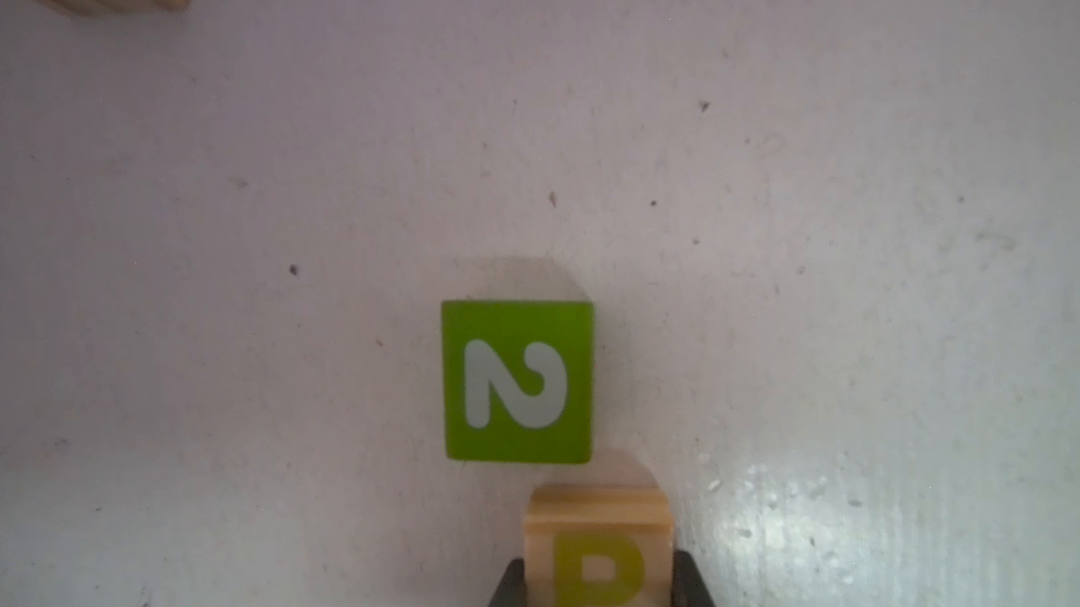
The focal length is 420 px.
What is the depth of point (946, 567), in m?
0.094
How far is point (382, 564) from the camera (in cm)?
10.4
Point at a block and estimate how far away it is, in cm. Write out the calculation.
Position in the image: (598, 531)
Edges: (524, 569), (671, 573)
Apparent span = √((671 − 524)² + (573 − 569)²) = 147 px
Real span ≈ 2.9 cm
Distance = focal length × real span ÷ apparent span = 420 × 2.9 ÷ 147 = 8.3 cm
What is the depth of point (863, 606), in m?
0.097
